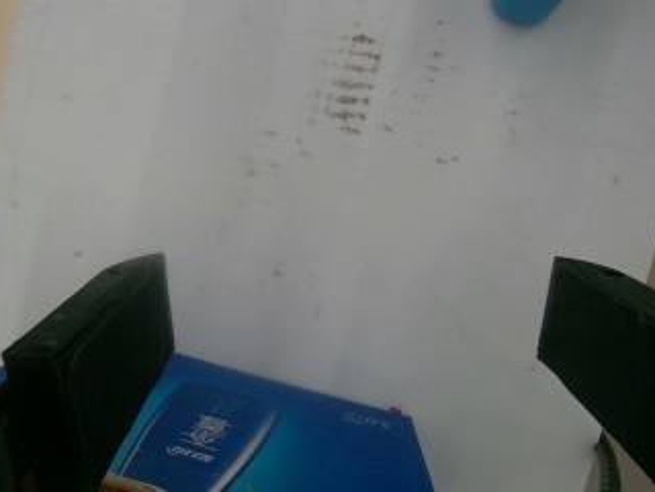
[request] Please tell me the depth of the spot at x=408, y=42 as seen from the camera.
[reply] Measured from the camera, the spot at x=408, y=42 is 32.5 cm away.
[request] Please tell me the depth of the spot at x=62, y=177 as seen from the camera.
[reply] Measured from the camera, the spot at x=62, y=177 is 34.0 cm away.
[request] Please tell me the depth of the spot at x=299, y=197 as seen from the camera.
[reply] Measured from the camera, the spot at x=299, y=197 is 33.2 cm away.
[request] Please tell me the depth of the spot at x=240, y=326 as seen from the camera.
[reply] Measured from the camera, the spot at x=240, y=326 is 33.8 cm away.
